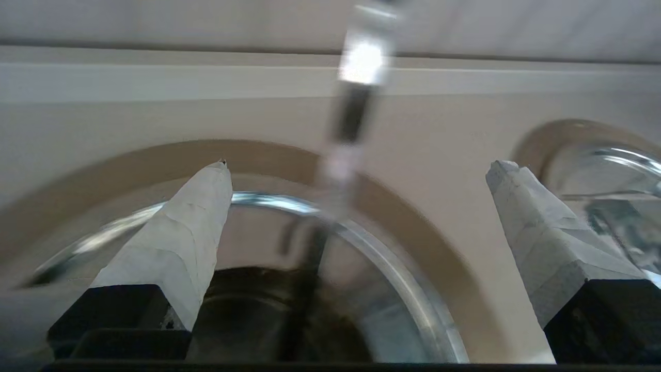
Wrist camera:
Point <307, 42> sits 27 centimeters from the camera.
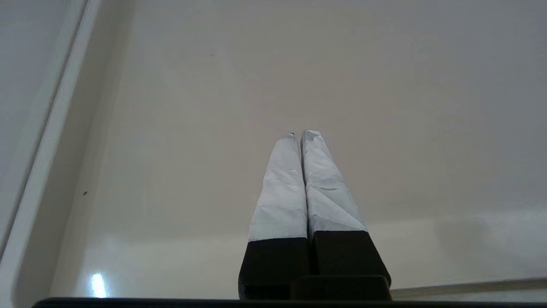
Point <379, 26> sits 27 centimeters from the camera.
